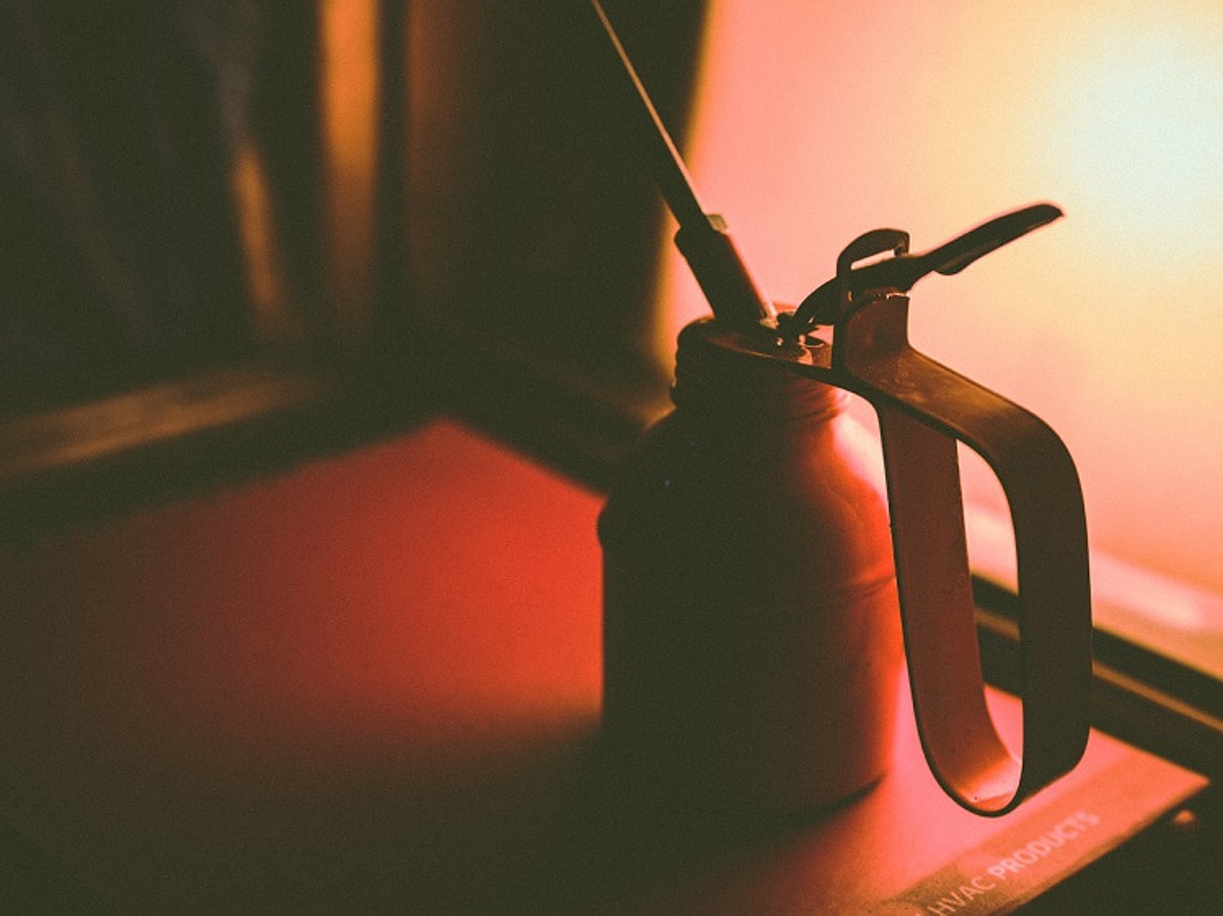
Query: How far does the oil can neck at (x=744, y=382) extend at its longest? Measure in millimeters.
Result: 41 mm.
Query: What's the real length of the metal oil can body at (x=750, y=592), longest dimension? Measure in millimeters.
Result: 118 mm.
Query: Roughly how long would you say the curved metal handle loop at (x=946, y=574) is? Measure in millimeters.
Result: 114 mm.
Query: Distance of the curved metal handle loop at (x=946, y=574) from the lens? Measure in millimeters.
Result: 456 mm.
